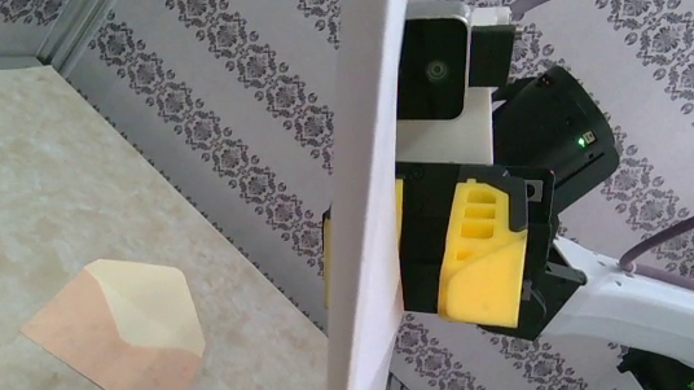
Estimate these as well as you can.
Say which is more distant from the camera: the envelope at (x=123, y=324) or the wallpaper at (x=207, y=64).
The wallpaper
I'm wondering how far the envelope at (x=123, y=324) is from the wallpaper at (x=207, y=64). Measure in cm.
~42.6 cm
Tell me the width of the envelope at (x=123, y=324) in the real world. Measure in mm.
~162 mm
